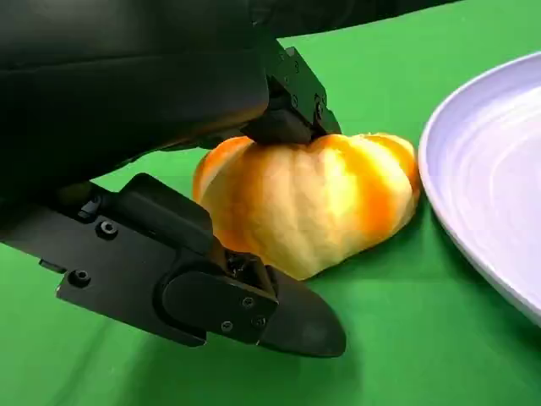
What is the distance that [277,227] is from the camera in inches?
4.97

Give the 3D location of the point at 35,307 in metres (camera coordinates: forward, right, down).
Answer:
(0.175, -0.127, 0.055)

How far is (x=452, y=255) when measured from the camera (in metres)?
0.131

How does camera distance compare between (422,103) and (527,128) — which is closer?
(527,128)

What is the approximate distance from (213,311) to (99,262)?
0.029 meters

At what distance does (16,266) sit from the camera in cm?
20.7

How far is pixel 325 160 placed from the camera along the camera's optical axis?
0.125m

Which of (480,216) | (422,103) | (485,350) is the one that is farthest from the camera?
(422,103)

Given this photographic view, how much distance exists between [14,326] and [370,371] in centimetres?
17.5

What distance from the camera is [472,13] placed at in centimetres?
32.5

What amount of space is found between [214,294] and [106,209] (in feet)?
0.108

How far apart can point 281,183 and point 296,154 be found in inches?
0.52

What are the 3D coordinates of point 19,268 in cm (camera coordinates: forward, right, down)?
(20.6, -16.0, 4.0)

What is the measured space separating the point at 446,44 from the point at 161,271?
0.315 metres

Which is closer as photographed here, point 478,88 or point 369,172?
point 369,172

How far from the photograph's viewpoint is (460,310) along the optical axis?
11.4 centimetres

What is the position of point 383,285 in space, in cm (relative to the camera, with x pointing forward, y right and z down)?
(13.0, 4.2, 3.2)

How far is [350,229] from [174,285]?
0.231ft

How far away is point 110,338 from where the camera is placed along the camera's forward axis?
0.146 metres

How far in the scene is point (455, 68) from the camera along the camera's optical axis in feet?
0.820

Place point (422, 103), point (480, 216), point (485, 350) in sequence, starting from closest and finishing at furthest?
point (485, 350)
point (480, 216)
point (422, 103)

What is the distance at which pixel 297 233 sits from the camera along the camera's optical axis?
12.6cm
